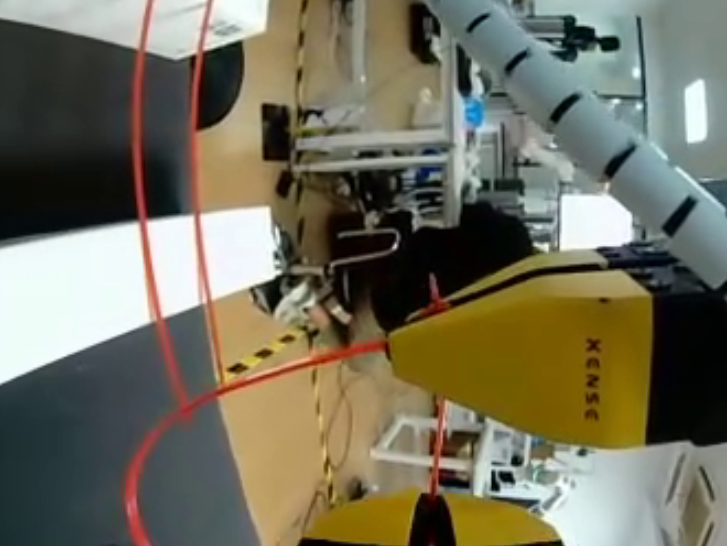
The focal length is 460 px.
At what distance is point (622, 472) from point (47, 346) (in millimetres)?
5220

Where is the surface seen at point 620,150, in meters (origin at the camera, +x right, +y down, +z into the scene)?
(0.030, -0.015, 0.048)

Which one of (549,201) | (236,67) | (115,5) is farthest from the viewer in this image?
(549,201)

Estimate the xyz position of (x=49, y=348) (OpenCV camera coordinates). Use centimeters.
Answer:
(-16.3, 3.6, 19.6)

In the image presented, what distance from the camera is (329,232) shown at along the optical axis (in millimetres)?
2357

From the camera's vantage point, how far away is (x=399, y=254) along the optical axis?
152.6cm

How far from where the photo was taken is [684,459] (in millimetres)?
3221

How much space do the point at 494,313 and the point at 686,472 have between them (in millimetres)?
4494

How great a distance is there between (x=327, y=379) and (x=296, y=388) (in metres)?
0.305

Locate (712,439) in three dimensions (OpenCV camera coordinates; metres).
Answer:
(0.056, 0.027, 0.056)

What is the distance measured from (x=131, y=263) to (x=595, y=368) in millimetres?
256

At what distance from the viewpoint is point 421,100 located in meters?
3.496

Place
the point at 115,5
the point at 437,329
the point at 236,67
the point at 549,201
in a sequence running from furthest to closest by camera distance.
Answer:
1. the point at 549,201
2. the point at 236,67
3. the point at 115,5
4. the point at 437,329

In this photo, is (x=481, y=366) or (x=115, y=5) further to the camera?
(x=115, y=5)

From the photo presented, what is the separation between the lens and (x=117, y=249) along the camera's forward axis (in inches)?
9.48

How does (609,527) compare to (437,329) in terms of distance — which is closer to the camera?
(437,329)

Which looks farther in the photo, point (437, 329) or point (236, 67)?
point (236, 67)

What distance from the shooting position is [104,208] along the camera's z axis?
0.339 metres

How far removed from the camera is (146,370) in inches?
15.18

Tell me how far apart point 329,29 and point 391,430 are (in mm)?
2595

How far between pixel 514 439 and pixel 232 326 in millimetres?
3743

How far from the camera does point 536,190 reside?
296.7cm

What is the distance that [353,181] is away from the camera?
2.511 m
